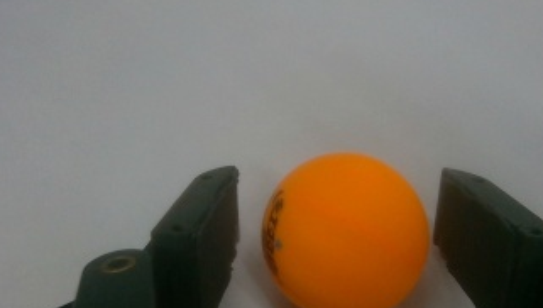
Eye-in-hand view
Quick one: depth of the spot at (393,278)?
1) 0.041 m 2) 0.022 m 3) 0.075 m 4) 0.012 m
3)
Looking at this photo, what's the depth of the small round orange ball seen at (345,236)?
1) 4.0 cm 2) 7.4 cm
2)
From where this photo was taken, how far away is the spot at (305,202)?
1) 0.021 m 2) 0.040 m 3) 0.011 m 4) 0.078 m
4)
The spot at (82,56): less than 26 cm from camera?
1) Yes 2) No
1)
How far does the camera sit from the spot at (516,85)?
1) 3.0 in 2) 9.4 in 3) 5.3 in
3)
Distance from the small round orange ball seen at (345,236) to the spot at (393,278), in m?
0.014 m
